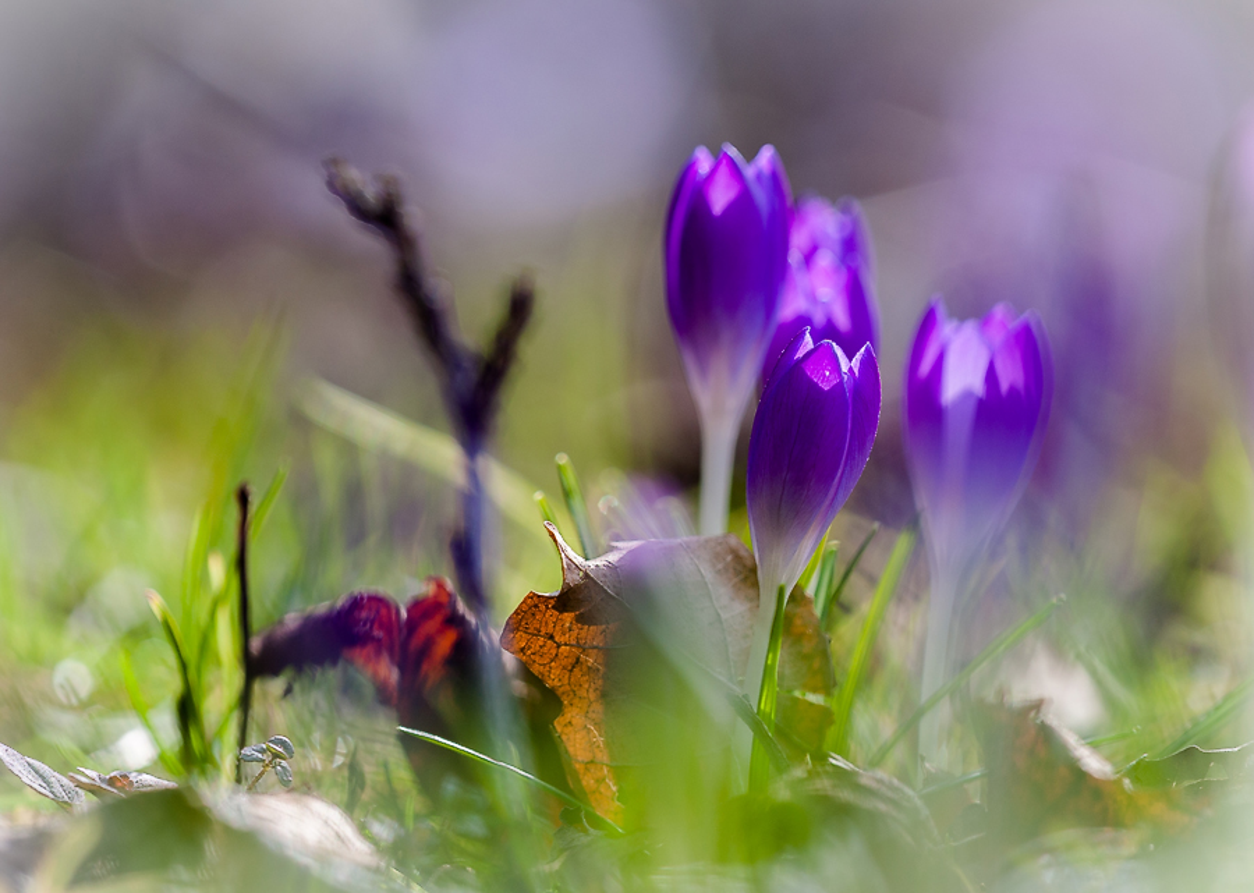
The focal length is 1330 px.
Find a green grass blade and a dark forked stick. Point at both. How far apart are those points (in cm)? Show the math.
Green grass blade: pixel (868, 637), depth ~ 27.8 cm
Dark forked stick: pixel (447, 355), depth ~ 31.1 cm
Offset in the image plane ~ 11.0 cm
Depth offset = 31.1 - 27.8 = 3.3 cm
Straight-line distance = sqrt(offset in the image plane**2 + depth offset**2) = sqrt(11.0**2 + 3.3**2) = 11.5 cm
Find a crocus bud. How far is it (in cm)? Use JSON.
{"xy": [726, 294], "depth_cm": 27.1}
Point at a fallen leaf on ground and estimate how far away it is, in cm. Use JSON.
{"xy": [648, 631], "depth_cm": 24.5}
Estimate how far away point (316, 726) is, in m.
0.28
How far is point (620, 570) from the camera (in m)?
0.24
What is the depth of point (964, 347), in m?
0.27
